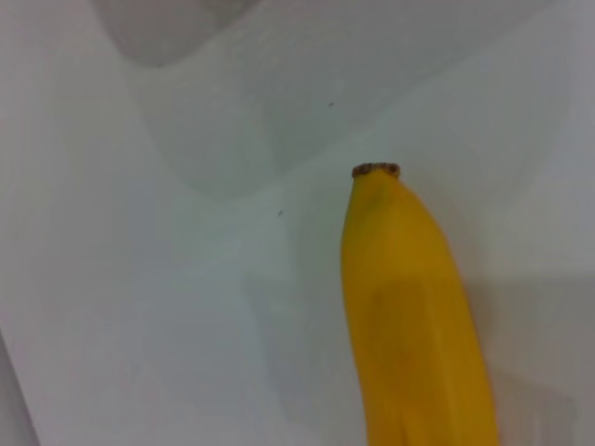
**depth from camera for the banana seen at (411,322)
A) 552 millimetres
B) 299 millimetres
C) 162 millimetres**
C

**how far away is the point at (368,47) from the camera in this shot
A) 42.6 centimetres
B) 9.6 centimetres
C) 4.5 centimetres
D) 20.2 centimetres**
D

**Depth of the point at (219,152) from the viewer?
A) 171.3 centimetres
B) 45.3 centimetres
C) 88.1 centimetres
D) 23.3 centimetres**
D

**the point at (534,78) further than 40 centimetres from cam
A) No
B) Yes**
A

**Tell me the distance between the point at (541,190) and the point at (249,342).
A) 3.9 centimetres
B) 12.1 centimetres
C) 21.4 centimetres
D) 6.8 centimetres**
B

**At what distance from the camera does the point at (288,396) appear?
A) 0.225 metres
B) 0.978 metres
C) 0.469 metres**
A

